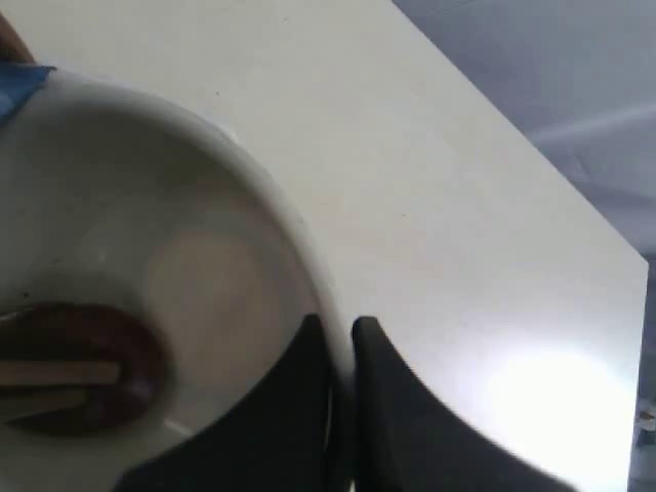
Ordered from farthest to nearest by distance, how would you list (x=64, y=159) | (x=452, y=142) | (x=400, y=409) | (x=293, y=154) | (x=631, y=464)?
(x=631, y=464) → (x=452, y=142) → (x=293, y=154) → (x=64, y=159) → (x=400, y=409)

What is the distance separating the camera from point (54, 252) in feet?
0.49

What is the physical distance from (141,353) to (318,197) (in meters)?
0.18

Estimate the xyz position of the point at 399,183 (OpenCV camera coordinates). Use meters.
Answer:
(0.053, -0.031, 0.372)

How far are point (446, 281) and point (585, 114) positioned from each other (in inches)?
15.00

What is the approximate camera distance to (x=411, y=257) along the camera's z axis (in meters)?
0.38

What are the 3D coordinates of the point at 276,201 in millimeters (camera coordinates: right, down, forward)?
(-30, -15, 299)

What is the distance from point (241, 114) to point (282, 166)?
0.04 metres

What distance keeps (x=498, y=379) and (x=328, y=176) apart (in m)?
0.26

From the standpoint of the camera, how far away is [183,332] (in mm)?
162

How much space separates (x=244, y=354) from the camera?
0.16 metres

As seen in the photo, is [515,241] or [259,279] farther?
[515,241]

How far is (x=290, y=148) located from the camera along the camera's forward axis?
308 mm

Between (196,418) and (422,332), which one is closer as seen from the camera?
(196,418)

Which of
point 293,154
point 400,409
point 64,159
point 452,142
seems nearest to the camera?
point 400,409

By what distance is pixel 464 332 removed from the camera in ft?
1.38

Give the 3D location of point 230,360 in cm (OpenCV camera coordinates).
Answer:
(-3.1, 4.2, 16.0)

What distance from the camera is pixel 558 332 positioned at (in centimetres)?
52.1

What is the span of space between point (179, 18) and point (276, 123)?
75 millimetres

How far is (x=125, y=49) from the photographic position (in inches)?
9.67

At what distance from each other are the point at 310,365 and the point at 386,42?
1.053 feet

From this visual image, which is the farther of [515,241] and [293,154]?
[515,241]

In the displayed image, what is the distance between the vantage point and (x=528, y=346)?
48.3 cm
